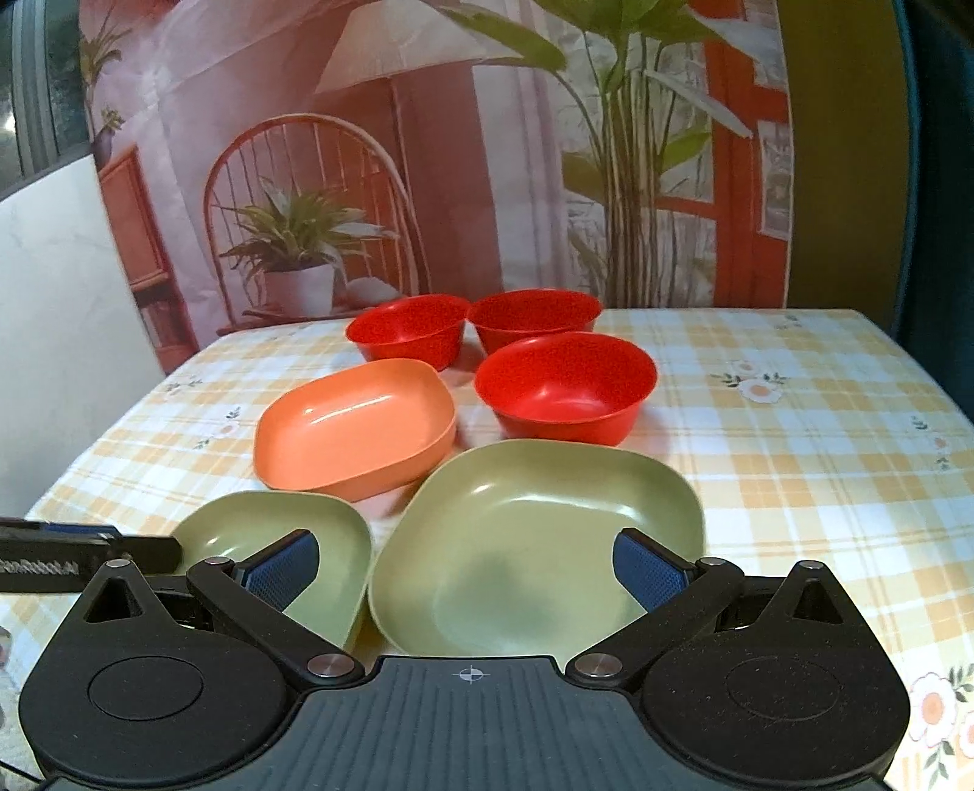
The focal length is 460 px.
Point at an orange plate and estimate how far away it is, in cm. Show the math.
Pixel: (360, 432)
Edges: (254, 467), (453, 401)
Span in pixels = √((453 − 254)² + (467 − 401)²) = 210 px
Actual span ≈ 15.5 cm
Depth = focal length × actual span ÷ span in pixels = 460 × 15.5 ÷ 210 = 34.0 cm
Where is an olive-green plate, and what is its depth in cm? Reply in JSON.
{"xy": [495, 561], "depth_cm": 23.6}
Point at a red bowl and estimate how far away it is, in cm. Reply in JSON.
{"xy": [411, 322], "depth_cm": 46.5}
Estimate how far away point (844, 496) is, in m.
0.217
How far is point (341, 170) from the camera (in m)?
0.560
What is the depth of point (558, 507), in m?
0.260
